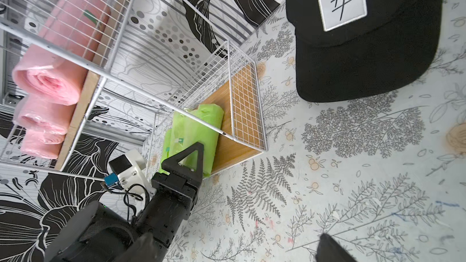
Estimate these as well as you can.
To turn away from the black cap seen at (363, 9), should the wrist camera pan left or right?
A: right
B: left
B: left
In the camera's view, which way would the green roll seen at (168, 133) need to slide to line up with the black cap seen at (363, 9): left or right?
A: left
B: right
B: right
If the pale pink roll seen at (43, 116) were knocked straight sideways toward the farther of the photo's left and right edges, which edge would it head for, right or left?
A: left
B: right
B: right
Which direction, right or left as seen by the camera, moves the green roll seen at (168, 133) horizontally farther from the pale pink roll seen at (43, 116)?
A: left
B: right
B: right
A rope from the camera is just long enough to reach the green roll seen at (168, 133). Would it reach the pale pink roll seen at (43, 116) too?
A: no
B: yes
B: yes
